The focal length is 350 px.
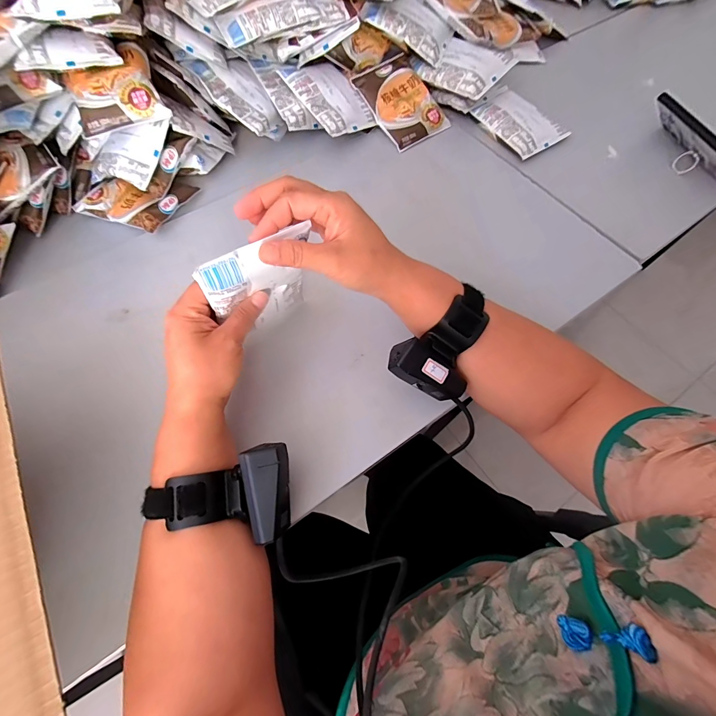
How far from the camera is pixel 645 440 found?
243mm

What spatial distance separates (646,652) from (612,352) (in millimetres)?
1630

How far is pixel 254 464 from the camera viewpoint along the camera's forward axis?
265mm

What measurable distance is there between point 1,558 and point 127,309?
0.27m

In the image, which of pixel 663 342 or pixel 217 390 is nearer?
pixel 217 390

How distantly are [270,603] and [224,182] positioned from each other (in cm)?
49.9

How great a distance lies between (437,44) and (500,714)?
2.409ft

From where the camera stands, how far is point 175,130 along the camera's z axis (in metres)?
0.42

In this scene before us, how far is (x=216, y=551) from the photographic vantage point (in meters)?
0.24

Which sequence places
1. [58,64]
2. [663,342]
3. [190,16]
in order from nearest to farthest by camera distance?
[58,64] < [190,16] < [663,342]

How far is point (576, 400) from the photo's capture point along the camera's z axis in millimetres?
303

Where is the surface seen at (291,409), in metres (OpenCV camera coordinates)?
(-0.068, 0.052, 0.359)

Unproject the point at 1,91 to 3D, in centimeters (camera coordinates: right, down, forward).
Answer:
(-40.0, -29.9, 39.3)

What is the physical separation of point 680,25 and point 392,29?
30.05 inches

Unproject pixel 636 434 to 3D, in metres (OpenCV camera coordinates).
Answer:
(0.199, 0.055, 0.249)

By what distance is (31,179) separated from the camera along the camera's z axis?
0.42 meters

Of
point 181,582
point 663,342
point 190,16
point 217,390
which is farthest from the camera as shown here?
point 663,342

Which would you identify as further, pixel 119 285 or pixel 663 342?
pixel 663 342

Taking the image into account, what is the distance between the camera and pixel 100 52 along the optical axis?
1.254ft

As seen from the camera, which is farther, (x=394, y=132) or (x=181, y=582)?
(x=394, y=132)

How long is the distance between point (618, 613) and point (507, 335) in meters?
0.19

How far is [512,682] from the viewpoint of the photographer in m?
0.21

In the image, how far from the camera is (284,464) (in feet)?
0.91
